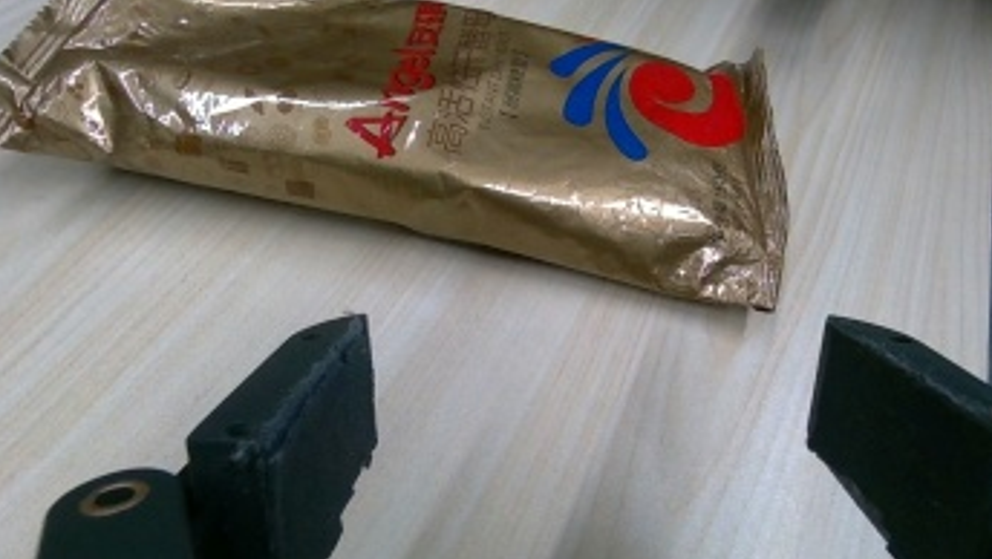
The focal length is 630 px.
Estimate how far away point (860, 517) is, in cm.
14.2
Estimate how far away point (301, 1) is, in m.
0.17
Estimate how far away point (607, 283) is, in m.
0.17
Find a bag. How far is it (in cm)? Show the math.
Position in the image: (405, 128)
Endpoints: (19, 37), (786, 189)
Size in pixels = √((786 − 19)² + (189 − 37)²) = 782 px
True size ≈ 19.7 cm
Depth = focal length × true size ÷ size in pixels = 630 × 19.7 ÷ 782 = 15.9 cm
